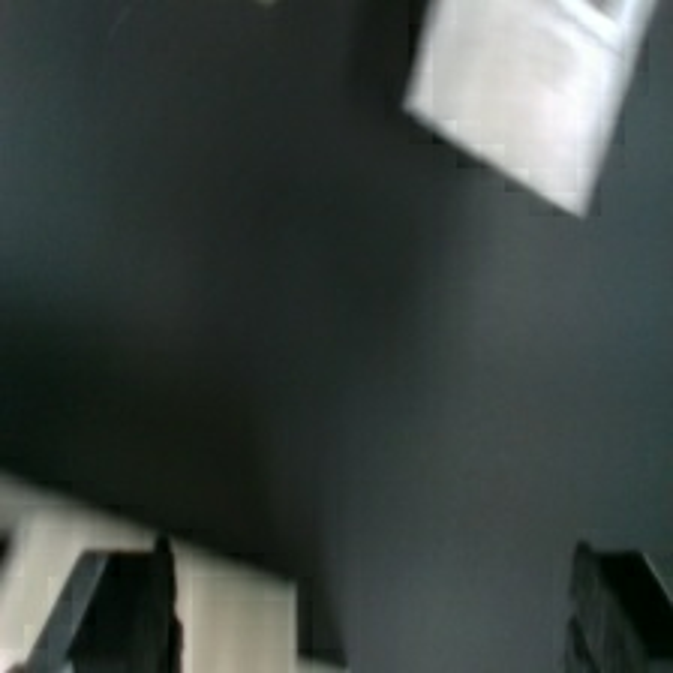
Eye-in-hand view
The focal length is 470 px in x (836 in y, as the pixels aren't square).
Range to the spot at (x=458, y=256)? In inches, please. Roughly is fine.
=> 5 inches
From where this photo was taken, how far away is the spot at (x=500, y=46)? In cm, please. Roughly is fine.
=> 9 centimetres
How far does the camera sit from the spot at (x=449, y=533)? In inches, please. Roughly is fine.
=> 6 inches
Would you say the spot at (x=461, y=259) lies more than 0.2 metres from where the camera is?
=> No
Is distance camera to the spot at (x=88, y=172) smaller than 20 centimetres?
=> Yes
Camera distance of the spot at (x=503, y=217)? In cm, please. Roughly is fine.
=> 12 centimetres
